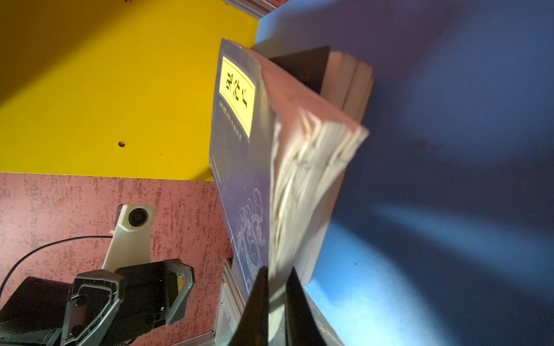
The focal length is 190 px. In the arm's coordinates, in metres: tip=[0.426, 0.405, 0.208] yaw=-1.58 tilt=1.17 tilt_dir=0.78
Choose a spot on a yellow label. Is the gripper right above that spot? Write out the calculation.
Yellow label: pixel (237, 89)
Where the gripper would land: (336, 267)
Gap right in the image ≈ -0.023 m
Gap up in the image ≈ 0.107 m
Image right, in the arm's axes = (cos(yaw), sin(yaw)) = (cos(-1.58), sin(-1.58)) = (-0.009, -1.000)
Image up, in the arm's axes = (-sin(yaw), cos(yaw)) = (1.000, -0.009)
Move = gap right · image right + gap up · image up = -0.023 · (-0.009, -1.000) + 0.107 · (1.000, -0.009) = (0.107, 0.022) m
New position = tip + move = (0.426, 0.405) + (0.107, 0.022) = (0.533, 0.427) m
Length of the move = √(0.107² + 0.022²) = 0.109 m
Lined up (within 0.02 m)? 0.109 ≥ 0.02, so no
